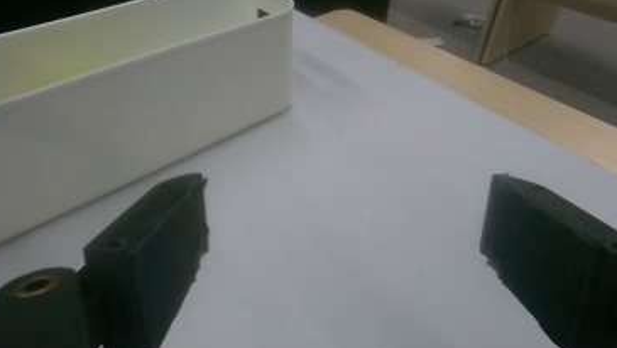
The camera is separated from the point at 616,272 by 6.4 cm.
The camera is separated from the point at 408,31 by 195.0 cm.
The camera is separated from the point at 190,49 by 24.5 cm.
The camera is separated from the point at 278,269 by 23.0 cm.
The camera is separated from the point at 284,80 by 31.3 cm.
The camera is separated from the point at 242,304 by 21.5 cm.
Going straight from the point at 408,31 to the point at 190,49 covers 193.7 cm.
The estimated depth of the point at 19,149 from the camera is 21.3 cm.
